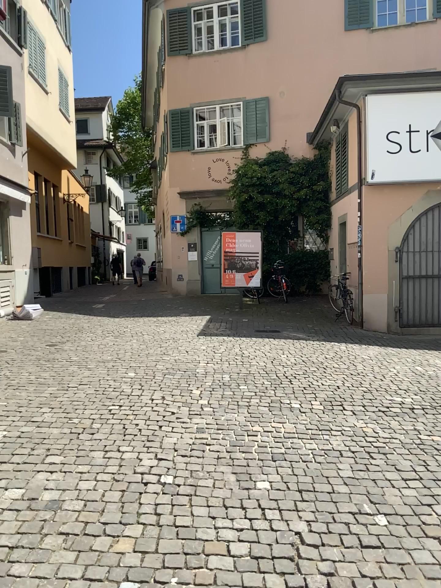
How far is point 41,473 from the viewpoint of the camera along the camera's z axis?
10.3 feet

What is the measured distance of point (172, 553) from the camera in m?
2.34

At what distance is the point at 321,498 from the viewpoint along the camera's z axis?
2.93m

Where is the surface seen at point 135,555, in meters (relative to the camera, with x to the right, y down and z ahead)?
(-0.41, 1.25, 2.32)

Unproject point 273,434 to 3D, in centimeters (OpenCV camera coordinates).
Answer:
(42, 115, 397)

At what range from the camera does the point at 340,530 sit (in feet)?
8.54

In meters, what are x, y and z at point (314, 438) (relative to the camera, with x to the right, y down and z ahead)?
(0.74, 1.16, 3.89)

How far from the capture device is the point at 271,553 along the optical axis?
2381 millimetres

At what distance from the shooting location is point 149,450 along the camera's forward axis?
352 cm

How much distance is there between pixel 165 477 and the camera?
122 inches

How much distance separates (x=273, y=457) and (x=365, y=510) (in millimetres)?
829

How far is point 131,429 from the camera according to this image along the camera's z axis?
391cm

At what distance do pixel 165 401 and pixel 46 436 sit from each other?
1.22m

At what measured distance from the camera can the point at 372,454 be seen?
3.58 m
